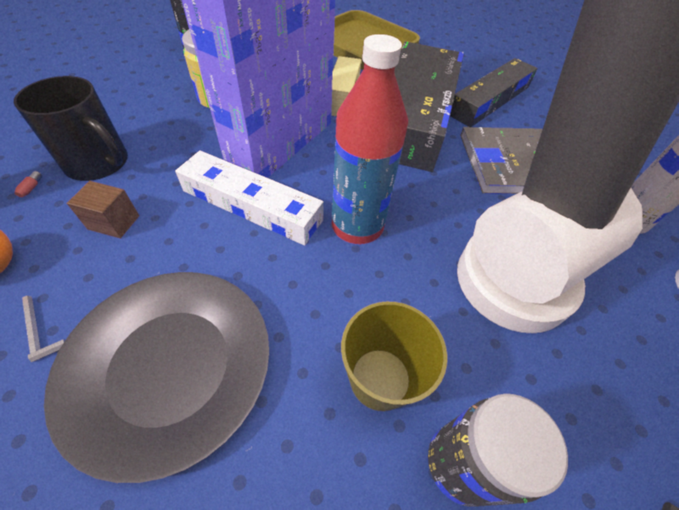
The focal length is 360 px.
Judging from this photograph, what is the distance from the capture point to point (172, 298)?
0.380 meters

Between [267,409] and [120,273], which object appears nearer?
[267,409]

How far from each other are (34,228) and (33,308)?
12.2cm

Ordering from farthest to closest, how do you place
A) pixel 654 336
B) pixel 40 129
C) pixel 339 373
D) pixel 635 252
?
1. pixel 635 252
2. pixel 40 129
3. pixel 654 336
4. pixel 339 373

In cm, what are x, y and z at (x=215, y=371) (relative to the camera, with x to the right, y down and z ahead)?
(-11.9, 11.1, 34.4)

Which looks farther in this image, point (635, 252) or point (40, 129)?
point (635, 252)

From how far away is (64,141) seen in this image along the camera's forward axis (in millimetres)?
438

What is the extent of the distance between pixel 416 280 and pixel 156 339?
0.931 feet

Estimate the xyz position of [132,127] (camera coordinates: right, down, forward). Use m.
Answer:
(-0.322, -0.199, 0.562)

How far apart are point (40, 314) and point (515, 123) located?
720mm

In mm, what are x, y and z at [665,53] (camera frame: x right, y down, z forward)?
(191, -117, 211)

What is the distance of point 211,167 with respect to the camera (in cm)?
46.4

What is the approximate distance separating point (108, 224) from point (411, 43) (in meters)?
0.563

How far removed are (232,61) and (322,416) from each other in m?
0.354

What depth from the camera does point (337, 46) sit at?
27.88 inches

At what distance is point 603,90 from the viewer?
235mm

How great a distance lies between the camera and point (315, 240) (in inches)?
17.66

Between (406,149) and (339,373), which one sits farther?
(406,149)

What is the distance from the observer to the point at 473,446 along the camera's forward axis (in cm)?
22.4

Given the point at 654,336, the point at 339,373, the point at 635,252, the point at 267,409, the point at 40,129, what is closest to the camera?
the point at 267,409

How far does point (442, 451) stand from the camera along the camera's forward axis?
0.272 m

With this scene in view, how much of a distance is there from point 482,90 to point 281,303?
0.494 metres

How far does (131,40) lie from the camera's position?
724 mm
